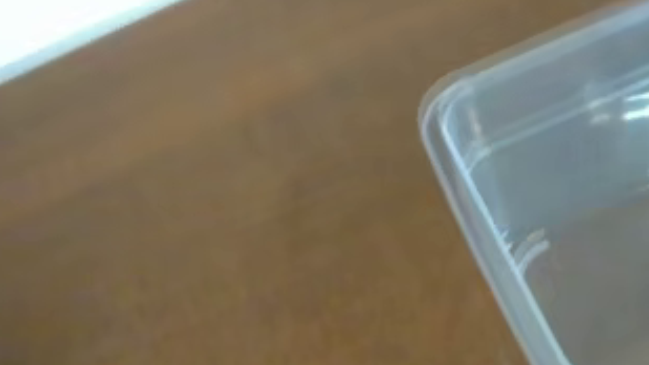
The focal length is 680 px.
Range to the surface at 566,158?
approx. 27.7 cm
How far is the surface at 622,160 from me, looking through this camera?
approx. 28.7 cm
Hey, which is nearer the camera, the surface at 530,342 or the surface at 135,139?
the surface at 530,342
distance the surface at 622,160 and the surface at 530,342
approx. 13.7 cm
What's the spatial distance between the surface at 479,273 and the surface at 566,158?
approx. 6.5 cm
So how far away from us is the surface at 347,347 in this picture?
approx. 30.4 cm
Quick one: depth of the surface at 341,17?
approx. 45.4 cm
